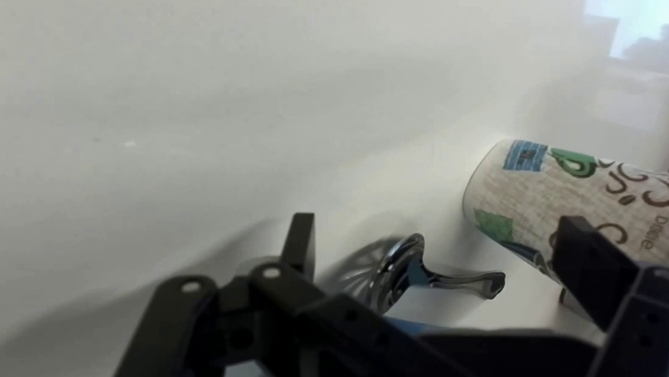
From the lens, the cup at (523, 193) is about 10 inches away.
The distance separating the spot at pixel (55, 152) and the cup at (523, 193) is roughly 9 inches.
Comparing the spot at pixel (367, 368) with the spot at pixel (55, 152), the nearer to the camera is the spot at pixel (367, 368).
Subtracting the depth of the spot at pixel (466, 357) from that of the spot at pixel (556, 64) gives 8 inches.
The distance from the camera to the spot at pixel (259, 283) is 4 inches.
